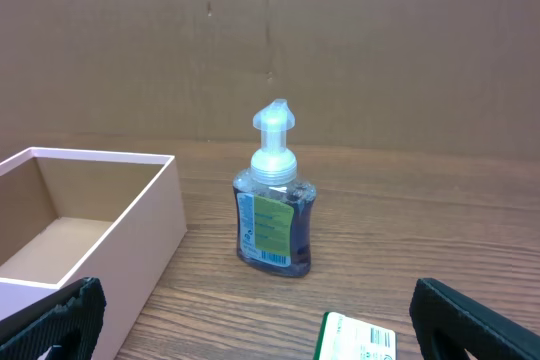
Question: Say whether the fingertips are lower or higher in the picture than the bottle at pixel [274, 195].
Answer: Lower

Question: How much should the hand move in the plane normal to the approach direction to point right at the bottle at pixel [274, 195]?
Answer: Right 1.8 centimetres and down 6.4 centimetres

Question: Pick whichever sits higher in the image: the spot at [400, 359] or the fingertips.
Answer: The fingertips

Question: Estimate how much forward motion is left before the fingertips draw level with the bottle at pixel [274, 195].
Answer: 18.8 centimetres

